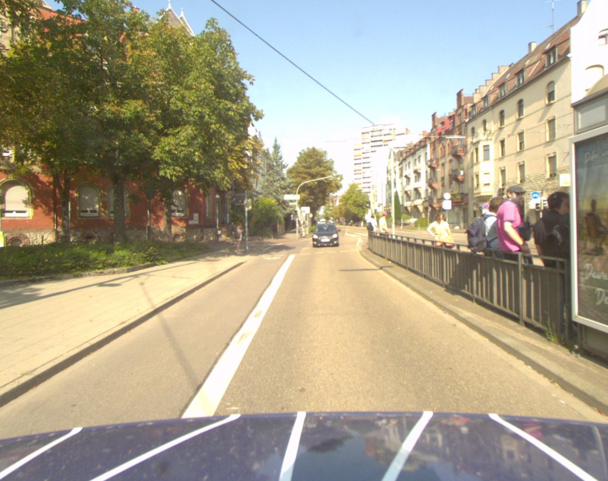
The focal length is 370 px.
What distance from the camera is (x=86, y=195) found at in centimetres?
2781

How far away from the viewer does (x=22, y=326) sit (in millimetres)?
6103

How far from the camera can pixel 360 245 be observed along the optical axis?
2468 cm

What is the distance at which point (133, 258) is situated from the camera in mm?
11615

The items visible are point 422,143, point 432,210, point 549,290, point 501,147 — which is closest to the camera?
point 549,290

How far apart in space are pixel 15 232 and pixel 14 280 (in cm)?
2000

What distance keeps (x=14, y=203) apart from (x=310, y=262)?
843 inches

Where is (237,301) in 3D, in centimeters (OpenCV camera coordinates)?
(-149, 134, 837)

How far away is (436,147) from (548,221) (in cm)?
6692

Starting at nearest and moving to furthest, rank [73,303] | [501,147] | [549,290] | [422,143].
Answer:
[549,290] < [73,303] < [501,147] < [422,143]

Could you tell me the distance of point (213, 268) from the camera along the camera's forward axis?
13.8 metres

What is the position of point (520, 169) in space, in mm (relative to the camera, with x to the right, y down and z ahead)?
(23159, -7638, 40036)

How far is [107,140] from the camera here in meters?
14.4

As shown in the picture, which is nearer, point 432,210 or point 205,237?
point 205,237

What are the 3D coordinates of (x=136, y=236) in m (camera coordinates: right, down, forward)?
(-13.45, -0.33, 29.78)

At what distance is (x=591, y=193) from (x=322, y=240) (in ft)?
66.7

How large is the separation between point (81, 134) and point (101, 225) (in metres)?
17.9

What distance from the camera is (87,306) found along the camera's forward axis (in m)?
7.45

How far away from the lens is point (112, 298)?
8.19 m

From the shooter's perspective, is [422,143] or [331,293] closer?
[331,293]

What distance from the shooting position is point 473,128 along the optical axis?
167 feet

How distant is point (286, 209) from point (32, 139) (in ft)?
133

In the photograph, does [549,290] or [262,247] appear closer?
[549,290]
